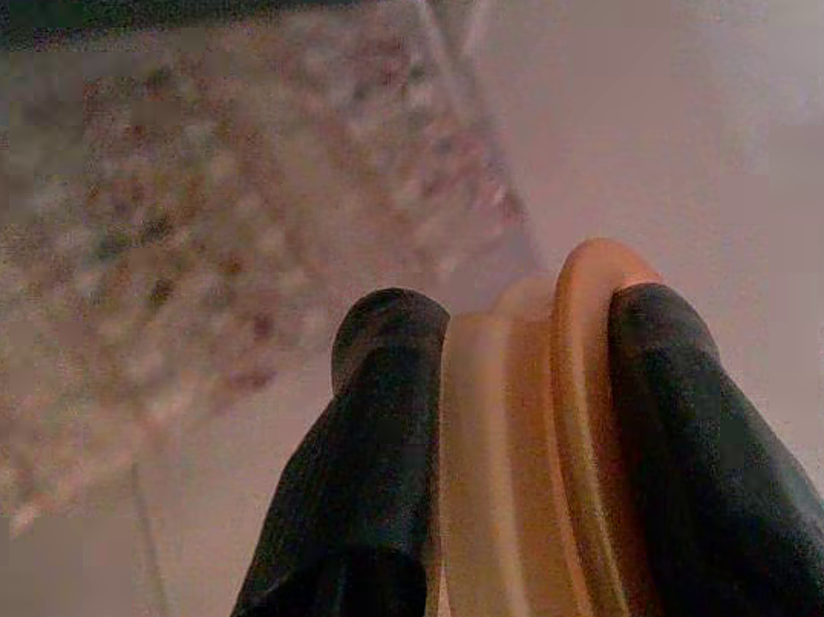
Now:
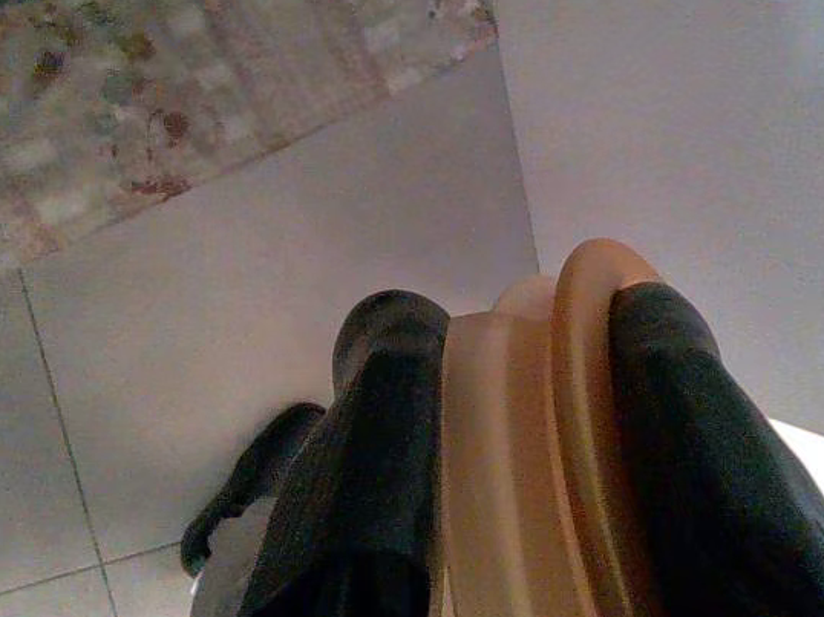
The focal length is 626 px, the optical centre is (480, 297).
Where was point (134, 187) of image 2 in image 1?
[228, 382]
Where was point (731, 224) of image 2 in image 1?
[751, 352]
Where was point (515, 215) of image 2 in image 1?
hidden
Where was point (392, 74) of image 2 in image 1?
[440, 260]
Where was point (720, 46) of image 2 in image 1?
[711, 214]
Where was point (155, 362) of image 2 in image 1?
[250, 540]
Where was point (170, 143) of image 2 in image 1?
[259, 340]
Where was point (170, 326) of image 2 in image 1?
[263, 505]
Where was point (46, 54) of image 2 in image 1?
[160, 283]
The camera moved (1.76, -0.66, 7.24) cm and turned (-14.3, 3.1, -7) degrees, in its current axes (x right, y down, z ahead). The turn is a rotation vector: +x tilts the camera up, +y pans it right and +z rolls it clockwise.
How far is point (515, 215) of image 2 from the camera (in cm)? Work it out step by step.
Same point in image 1: hidden, so can't triangulate
Depth by eye ≈ 64.4 cm
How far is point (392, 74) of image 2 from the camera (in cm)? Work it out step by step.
Same point in image 1: (440, 260)
Lens distortion: small
Corrected for the turn = (440, 260) rotated by (14.3, -3.1, 7) degrees = (418, 90)
Parallax in x = 418 - 392 = 26 px
Pixels from centre = 418 - 480 = -62 px
Depth = (focal length · move right - pixels from centre · move ahead) / parallax = (626 · 1.76 - (-62) · 7.24) / 26 = (1101.76 - (-448.88)) / 26 = 1550.64 / 26 = 59.6 cm
